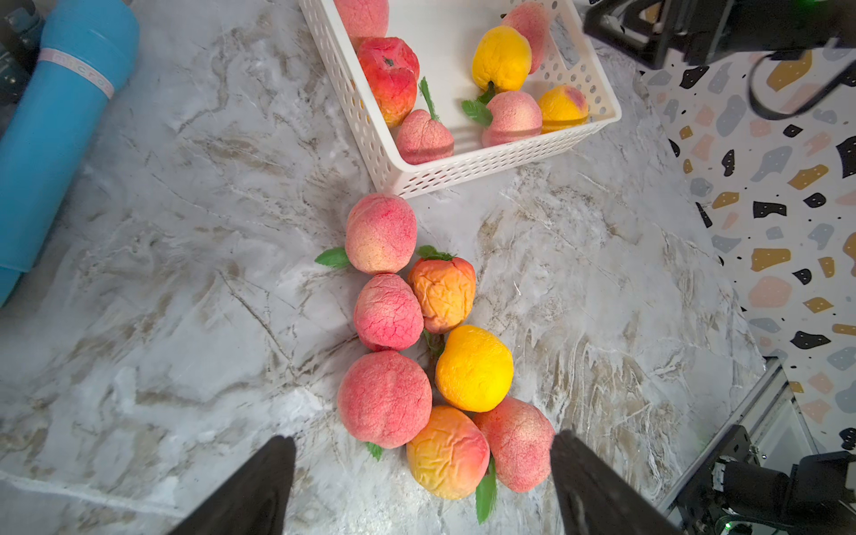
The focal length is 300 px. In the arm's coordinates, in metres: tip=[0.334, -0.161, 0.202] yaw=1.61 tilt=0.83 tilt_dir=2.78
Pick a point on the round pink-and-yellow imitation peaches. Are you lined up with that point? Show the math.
Round pink-and-yellow imitation peaches: pixel (384, 397)
Going straight down, the gripper lands at: (347, 405)
Gap right in the image ≈ 0.023 m
Gap up in the image ≈ 0.005 m
Image right, in the arm's axes = (cos(yaw), sin(yaw)) = (cos(1.61), sin(1.61)) = (-0.039, 0.999)
Image up, in the arm's axes = (-sin(yaw), cos(yaw)) = (-0.999, -0.039)
Move = gap right · image right + gap up · image up = 0.023 · (-0.039, 0.999) + 0.005 · (-0.999, -0.039) = (-0.006, 0.023) m
Goal = tip + move = (0.334, -0.161) + (-0.006, 0.023) = (0.328, -0.138) m
Distance to move = √((-0.006)² + 0.023²) = 0.024 m
Lined up (within 0.02 m)? 0.024 ≥ 0.02, so no
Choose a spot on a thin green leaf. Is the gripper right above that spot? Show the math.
Thin green leaf: pixel (486, 493)
Going straight down, the gripper lands at: (347, 405)
Gap right in the image ≈ 0.121 m
Gap up in the image ≈ -0.071 m
Image right, in the arm's axes = (cos(yaw), sin(yaw)) = (cos(1.61), sin(1.61)) = (-0.039, 0.999)
Image up, in the arm's axes = (-sin(yaw), cos(yaw)) = (-0.999, -0.039)
Move = gap right · image right + gap up · image up = 0.121 · (-0.039, 0.999) + (-0.071) · (-0.999, -0.039) = (0.066, 0.124) m
Goal = tip + move = (0.334, -0.161) + (0.066, 0.124) = (0.400, -0.037) m
Distance to move = √(0.066² + 0.124²) = 0.140 m
Lined up (within 0.02 m)? 0.140 ≥ 0.02, so no
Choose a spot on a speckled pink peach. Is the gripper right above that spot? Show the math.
Speckled pink peach: pixel (514, 444)
Going straight down, the gripper lands at: (347, 405)
Gap right in the image ≈ 0.133 m
Gap up in the image ≈ -0.031 m
Image right, in the arm's axes = (cos(yaw), sin(yaw)) = (cos(1.61), sin(1.61)) = (-0.039, 0.999)
Image up, in the arm's axes = (-sin(yaw), cos(yaw)) = (-0.999, -0.039)
Move = gap right · image right + gap up · image up = 0.133 · (-0.039, 0.999) + (-0.031) · (-0.999, -0.039) = (0.026, 0.134) m
Goal = tip + move = (0.334, -0.161) + (0.026, 0.134) = (0.360, -0.027) m
Distance to move = √(0.026² + 0.134²) = 0.136 m
Lined up (within 0.02 m)? 0.136 ≥ 0.02, so no
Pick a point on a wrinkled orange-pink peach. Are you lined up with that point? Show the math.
Wrinkled orange-pink peach: pixel (446, 451)
Going straight down, the gripper lands at: (347, 405)
Gap right in the image ≈ 0.075 m
Gap up in the image ≈ -0.033 m
Image right, in the arm's axes = (cos(yaw), sin(yaw)) = (cos(1.61), sin(1.61)) = (-0.039, 0.999)
Image up, in the arm's axes = (-sin(yaw), cos(yaw)) = (-0.999, -0.039)
Move = gap right · image right + gap up · image up = 0.075 · (-0.039, 0.999) + (-0.033) · (-0.999, -0.039) = (0.030, 0.076) m
Goal = tip + move = (0.334, -0.161) + (0.030, 0.076) = (0.364, -0.085) m
Distance to move = √(0.030² + 0.076²) = 0.082 m
Lined up (within 0.02 m)? 0.082 ≥ 0.02, so no
